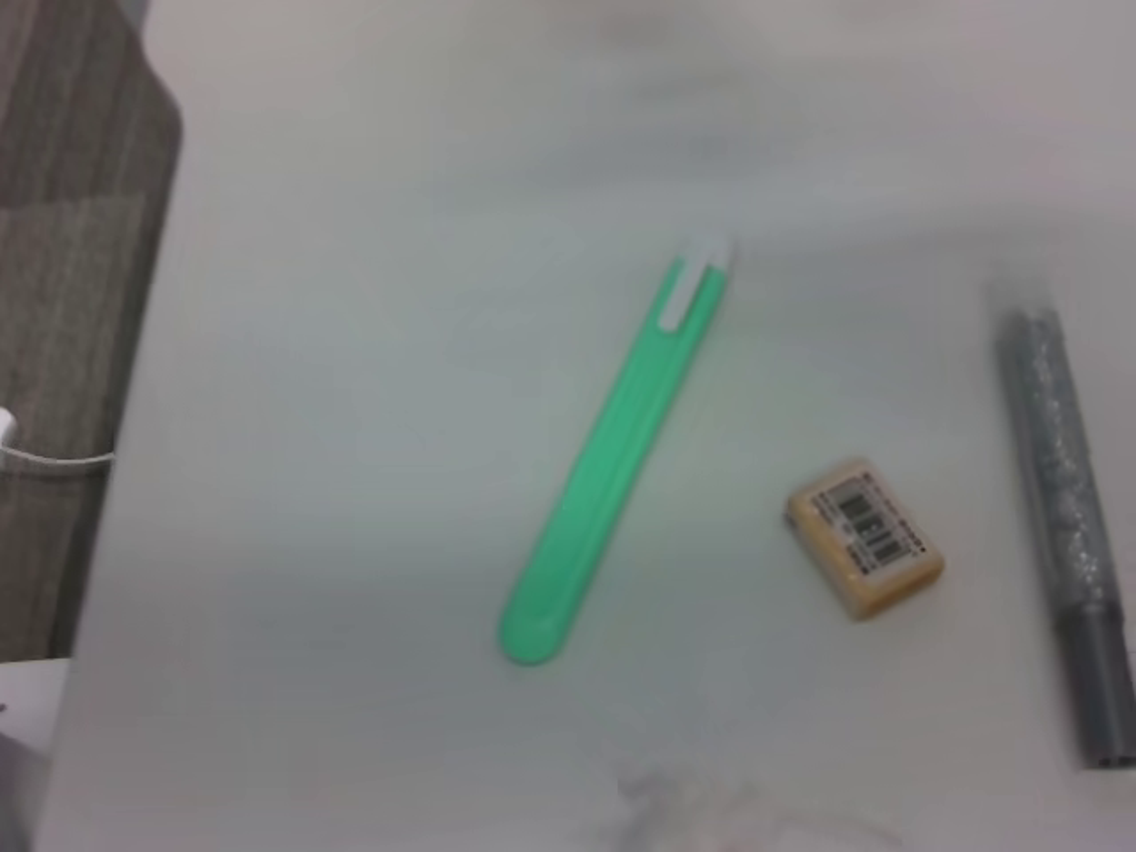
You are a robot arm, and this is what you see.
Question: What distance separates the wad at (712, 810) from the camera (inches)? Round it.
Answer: The depth is 9 in.

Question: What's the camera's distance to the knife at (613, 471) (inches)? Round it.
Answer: I'd estimate 10 in.

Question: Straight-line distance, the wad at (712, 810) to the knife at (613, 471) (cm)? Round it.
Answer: They're about 8 cm apart.

